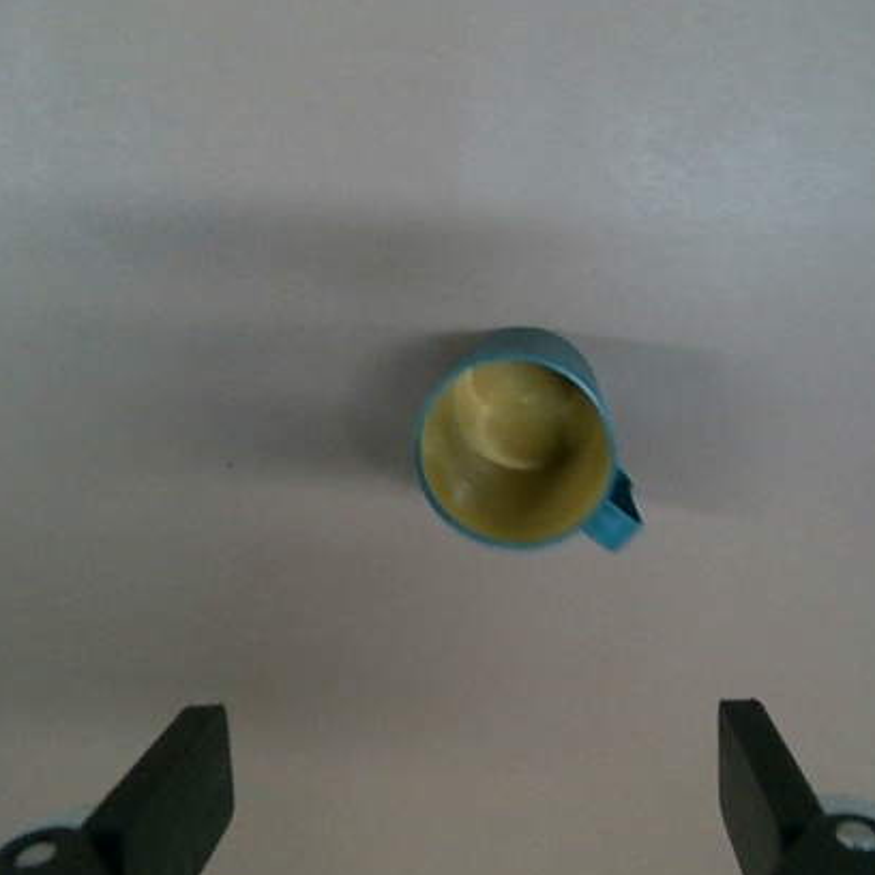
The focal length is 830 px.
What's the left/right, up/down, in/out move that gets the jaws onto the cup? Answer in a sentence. Move 0.2 inches right, 0.3 inches up and 10.6 inches forward.
